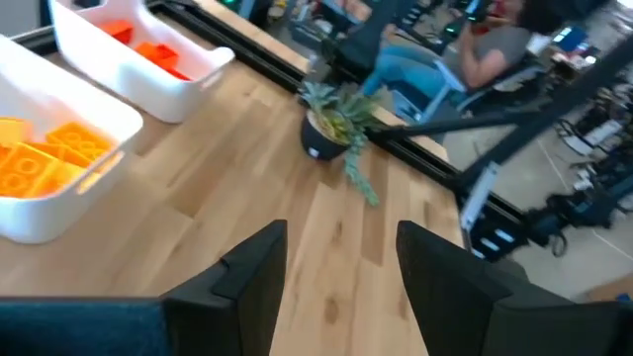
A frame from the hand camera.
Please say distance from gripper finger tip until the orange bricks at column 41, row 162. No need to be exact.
316 millimetres

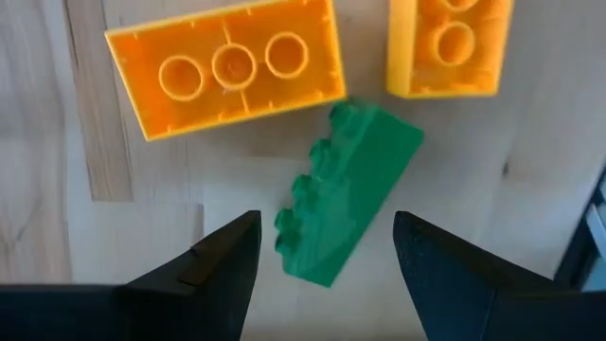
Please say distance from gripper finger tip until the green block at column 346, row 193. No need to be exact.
14 millimetres

